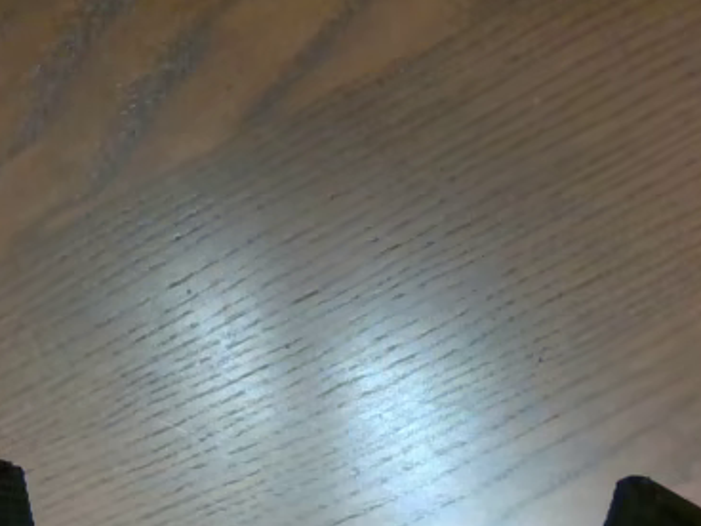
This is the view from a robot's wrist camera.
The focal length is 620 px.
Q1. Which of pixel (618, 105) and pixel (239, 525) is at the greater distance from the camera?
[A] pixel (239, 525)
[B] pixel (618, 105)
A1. A

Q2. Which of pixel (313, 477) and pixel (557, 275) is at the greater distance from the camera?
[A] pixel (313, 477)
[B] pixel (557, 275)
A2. A

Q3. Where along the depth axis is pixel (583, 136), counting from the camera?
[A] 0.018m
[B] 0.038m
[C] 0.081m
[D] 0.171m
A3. D

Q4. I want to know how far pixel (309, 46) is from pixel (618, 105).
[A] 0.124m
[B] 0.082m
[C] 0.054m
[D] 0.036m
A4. B

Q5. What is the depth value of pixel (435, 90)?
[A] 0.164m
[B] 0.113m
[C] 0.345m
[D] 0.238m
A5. A

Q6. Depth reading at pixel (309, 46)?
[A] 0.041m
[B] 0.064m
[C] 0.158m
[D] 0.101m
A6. C

